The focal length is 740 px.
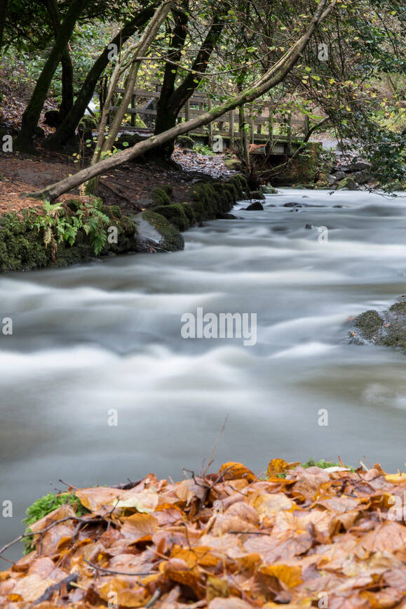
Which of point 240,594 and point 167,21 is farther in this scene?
point 167,21

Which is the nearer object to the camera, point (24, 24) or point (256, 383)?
point (256, 383)

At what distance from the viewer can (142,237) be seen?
13.8m

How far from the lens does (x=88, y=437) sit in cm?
590

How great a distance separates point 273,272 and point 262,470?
771cm

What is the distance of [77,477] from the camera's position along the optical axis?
16.9 ft

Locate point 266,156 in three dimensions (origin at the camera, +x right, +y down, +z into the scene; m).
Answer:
(2.18, -5.08, 25.85)

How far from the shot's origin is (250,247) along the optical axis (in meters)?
14.6

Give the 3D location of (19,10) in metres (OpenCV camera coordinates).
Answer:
(-4.74, -7.57, 19.85)

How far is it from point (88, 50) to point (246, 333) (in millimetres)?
22836

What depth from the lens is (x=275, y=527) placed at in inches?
116

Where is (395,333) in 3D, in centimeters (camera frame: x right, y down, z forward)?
(222, 33, 845)

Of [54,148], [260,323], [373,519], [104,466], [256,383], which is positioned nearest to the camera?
[373,519]

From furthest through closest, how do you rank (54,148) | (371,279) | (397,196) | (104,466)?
(54,148) → (397,196) → (371,279) → (104,466)

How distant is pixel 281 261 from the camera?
1329cm

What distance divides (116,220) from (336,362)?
6.22 m

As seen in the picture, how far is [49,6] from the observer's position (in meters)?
17.4

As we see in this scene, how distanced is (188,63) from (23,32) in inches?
346

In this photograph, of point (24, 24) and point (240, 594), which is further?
point (24, 24)

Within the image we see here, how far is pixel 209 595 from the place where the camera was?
2291 mm

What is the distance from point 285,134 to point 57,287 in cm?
1714

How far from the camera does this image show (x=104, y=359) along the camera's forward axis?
8.27 meters

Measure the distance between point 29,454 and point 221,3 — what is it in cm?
950
